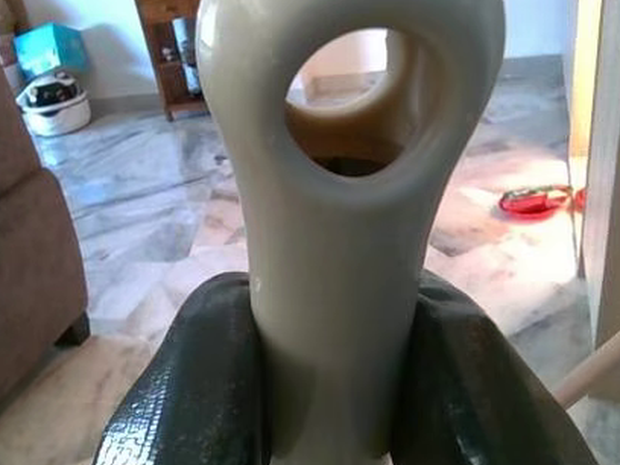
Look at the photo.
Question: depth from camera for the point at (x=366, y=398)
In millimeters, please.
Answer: 79 mm

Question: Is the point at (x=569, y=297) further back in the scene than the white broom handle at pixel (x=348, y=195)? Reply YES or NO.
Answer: YES

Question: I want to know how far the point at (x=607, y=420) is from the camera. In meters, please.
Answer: 1.05 m

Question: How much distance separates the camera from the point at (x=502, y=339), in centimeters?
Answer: 9 cm

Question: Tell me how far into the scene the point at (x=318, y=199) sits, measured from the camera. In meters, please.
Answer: 0.06 m

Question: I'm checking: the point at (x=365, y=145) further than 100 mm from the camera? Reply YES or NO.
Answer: NO

